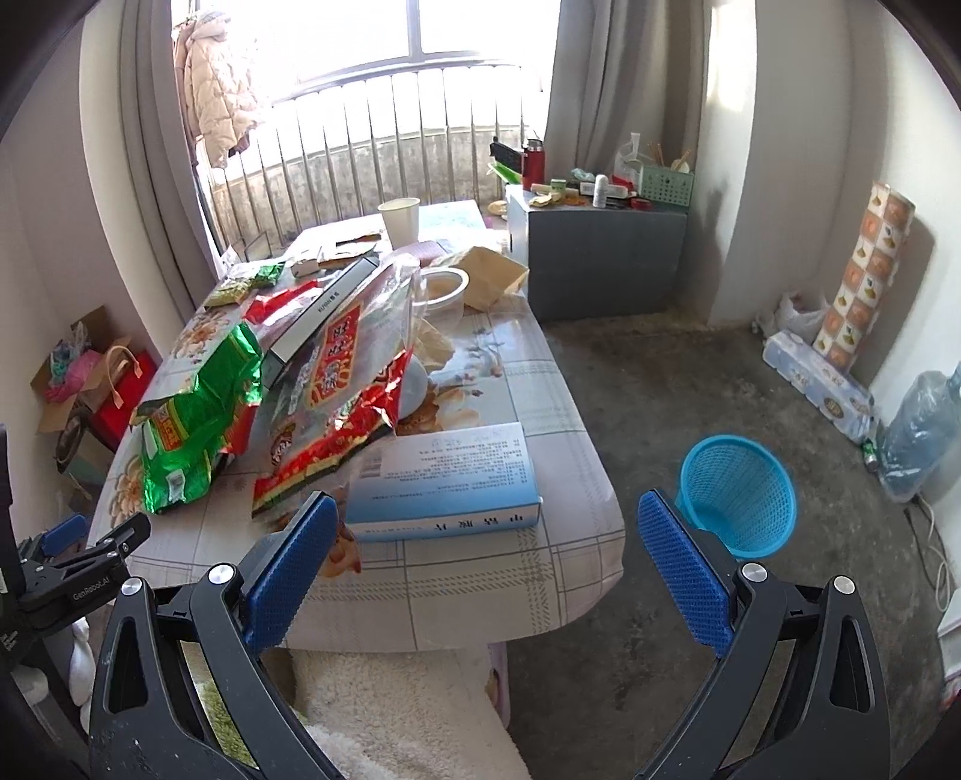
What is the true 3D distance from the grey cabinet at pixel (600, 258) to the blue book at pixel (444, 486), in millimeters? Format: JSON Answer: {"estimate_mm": 1047}
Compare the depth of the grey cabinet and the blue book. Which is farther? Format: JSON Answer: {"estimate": "grey cabinet"}
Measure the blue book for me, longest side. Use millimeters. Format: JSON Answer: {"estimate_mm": 118}
